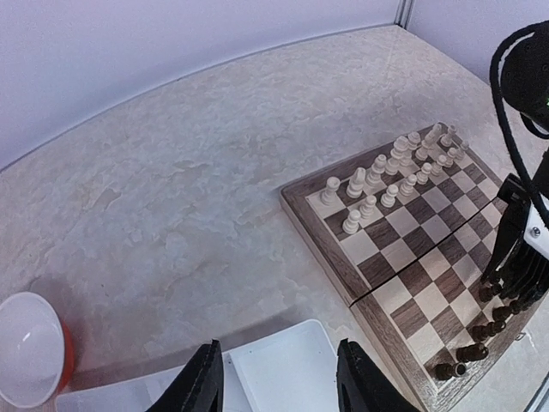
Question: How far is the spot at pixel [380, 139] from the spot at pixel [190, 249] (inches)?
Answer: 11.8in

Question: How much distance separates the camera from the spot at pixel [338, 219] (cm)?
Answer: 31.2cm

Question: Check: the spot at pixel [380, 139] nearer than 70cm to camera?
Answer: Yes

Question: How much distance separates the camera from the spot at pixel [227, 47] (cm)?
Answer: 53.8cm

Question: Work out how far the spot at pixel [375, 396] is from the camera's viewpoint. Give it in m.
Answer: 0.061m

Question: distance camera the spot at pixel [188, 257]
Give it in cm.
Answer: 31.3cm

